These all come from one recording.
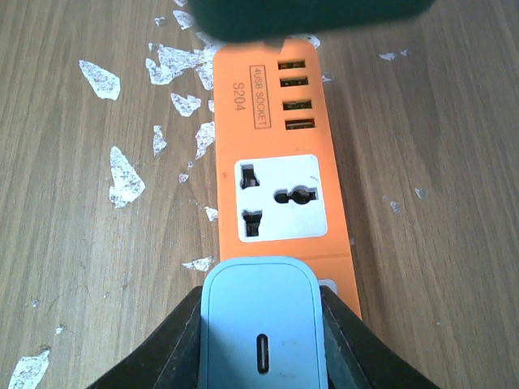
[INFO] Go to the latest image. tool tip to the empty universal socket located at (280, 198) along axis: 1.7 inches.
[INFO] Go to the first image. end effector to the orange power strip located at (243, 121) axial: 2.5 inches.
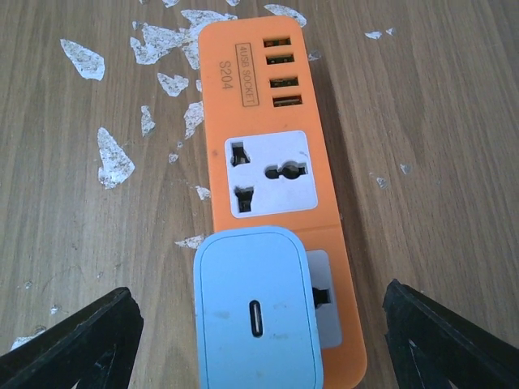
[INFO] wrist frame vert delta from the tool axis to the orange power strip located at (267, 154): Up 1.2 inches.
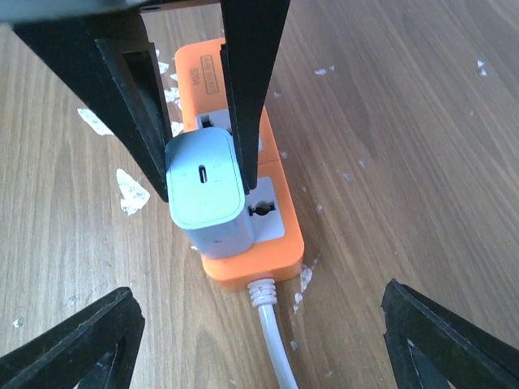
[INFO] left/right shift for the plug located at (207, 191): Left 0.8 inches.
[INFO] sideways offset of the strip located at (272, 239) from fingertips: Right 0.2 inches.
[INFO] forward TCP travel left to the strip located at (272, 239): 2.2 inches.
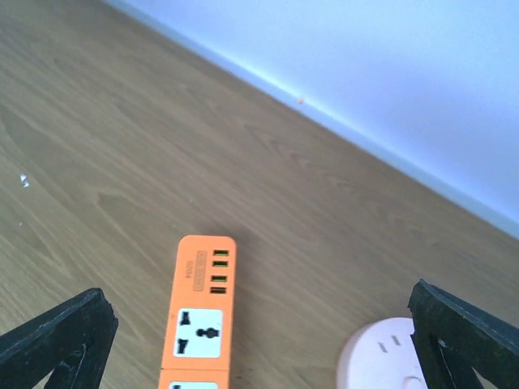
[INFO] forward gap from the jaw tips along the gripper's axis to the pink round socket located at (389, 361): 3.5 inches.
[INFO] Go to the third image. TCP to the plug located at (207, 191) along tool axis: 1.3 inches.
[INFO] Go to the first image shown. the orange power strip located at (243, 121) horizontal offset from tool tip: Left 0.3 inches.
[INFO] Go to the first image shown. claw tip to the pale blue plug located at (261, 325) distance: 1.0 inches.
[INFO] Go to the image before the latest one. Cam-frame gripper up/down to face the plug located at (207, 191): Up.
